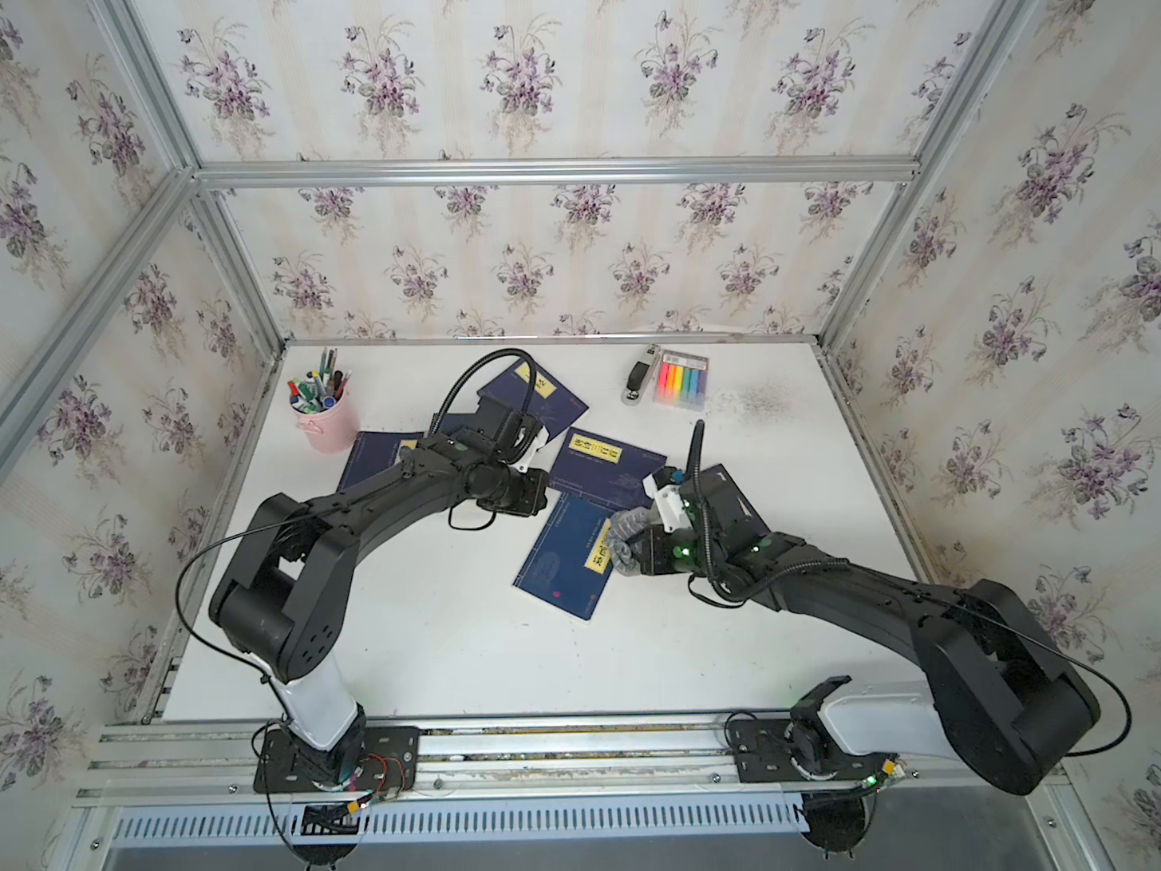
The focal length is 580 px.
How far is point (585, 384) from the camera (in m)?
1.149
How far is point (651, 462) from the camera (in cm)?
102.9
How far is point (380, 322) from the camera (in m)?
1.245
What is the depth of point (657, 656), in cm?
83.1
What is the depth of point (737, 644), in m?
0.845
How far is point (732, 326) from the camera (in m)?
1.280
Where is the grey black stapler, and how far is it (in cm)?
(638, 382), 109.9 cm
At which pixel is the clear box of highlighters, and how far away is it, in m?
(681, 379), 1.159 m
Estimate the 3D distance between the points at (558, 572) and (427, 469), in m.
0.376
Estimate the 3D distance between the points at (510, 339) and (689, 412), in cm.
42.0
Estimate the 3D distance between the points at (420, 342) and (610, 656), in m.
0.748
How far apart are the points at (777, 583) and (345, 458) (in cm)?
73.8
